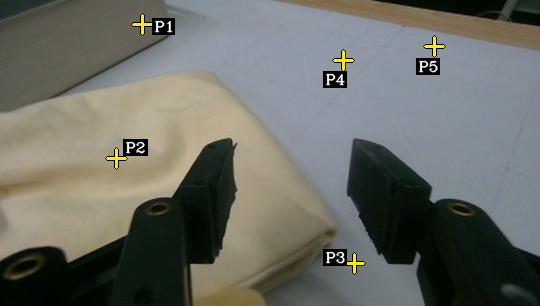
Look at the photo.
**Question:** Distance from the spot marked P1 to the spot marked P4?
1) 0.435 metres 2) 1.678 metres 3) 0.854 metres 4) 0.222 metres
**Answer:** 4

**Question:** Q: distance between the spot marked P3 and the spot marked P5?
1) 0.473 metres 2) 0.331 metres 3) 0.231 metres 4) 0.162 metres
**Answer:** 3

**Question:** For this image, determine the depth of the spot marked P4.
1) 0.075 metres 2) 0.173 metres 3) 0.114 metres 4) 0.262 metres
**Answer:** 4

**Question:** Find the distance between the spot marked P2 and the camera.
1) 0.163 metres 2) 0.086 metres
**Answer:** 1

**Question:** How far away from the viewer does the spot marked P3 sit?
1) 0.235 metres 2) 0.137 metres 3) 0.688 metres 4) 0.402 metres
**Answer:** 2

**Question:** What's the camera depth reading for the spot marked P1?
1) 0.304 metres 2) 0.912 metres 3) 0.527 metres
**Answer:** 1

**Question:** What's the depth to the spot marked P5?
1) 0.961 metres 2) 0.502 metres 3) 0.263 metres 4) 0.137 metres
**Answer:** 3

